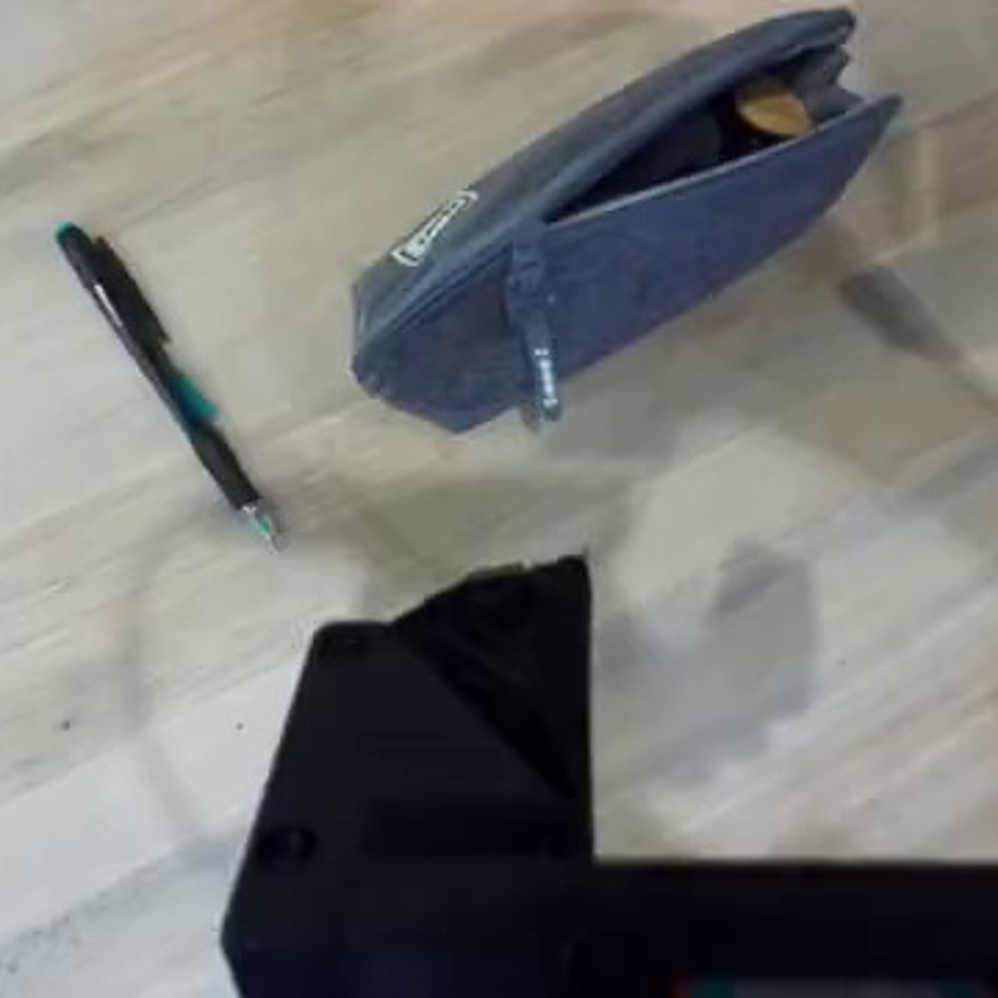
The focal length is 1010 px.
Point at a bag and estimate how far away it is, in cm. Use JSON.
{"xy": [661, 195], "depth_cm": 34.4}
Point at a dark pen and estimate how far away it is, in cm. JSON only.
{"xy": [106, 278], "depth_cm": 39.2}
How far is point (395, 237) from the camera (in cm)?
42.0
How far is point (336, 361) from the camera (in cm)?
41.5
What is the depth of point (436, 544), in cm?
41.9
